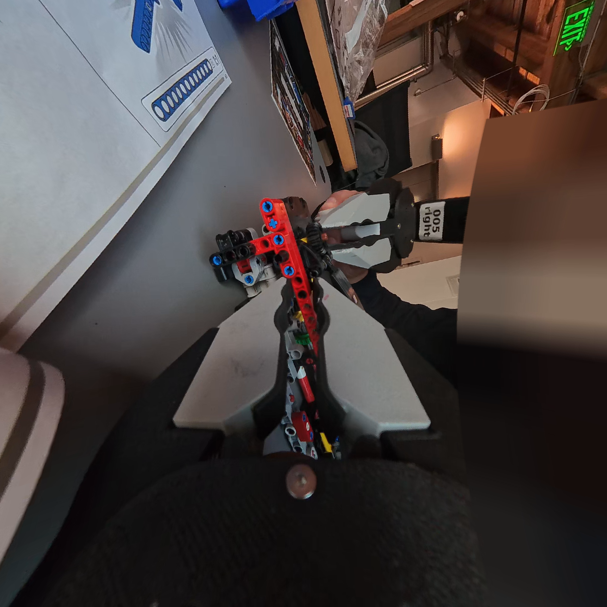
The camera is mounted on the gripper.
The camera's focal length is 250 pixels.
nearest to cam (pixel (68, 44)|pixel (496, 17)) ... pixel (68, 44)
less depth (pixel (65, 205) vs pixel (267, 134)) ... pixel (65, 205)
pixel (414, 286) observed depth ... 307.9 cm
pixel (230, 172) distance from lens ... 18.2 cm
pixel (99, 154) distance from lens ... 9.0 cm
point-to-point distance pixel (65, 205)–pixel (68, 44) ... 6.2 cm
